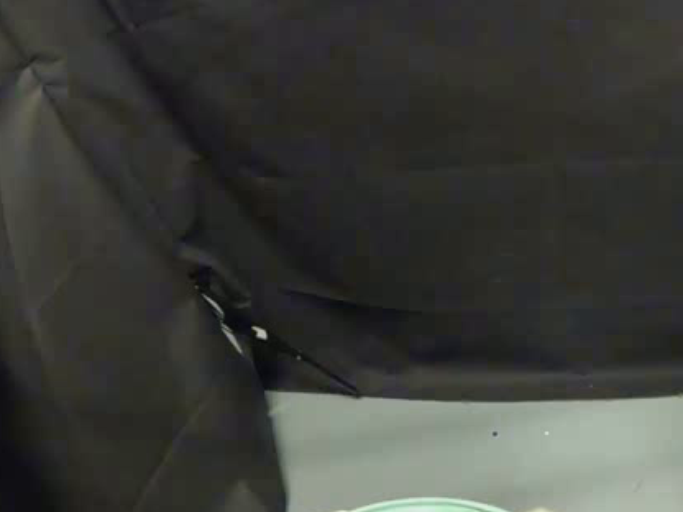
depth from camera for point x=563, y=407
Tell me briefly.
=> It's about 105.2 cm away.
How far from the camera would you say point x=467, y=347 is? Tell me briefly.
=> Estimated at 104.3 cm.
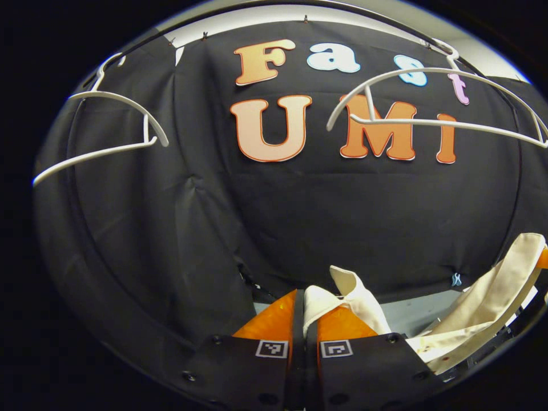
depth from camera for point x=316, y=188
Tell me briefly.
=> It's about 76.2 cm away.
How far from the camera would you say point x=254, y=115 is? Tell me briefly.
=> Estimated at 68.3 cm.
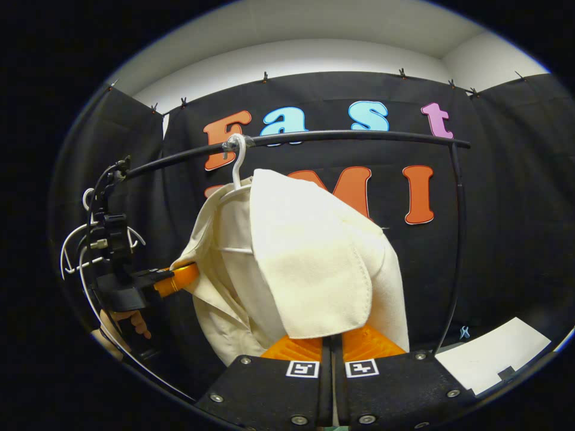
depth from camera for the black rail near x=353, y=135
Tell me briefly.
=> It's about 26.8 cm away.
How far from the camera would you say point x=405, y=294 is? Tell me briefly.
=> Estimated at 77.2 cm.
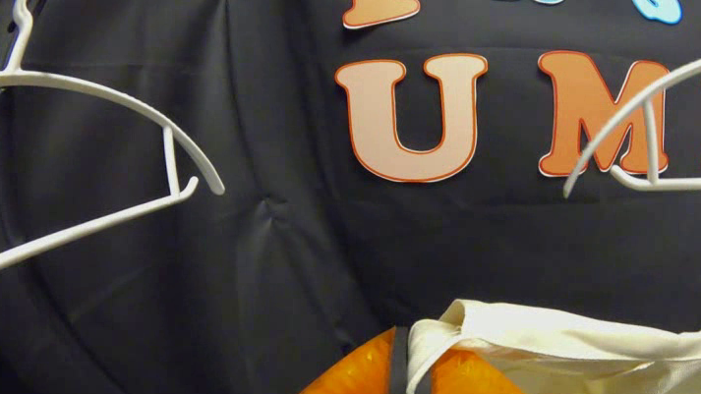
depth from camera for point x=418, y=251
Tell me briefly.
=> It's about 77.1 cm away.
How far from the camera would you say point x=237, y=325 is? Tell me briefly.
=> Estimated at 64.0 cm.
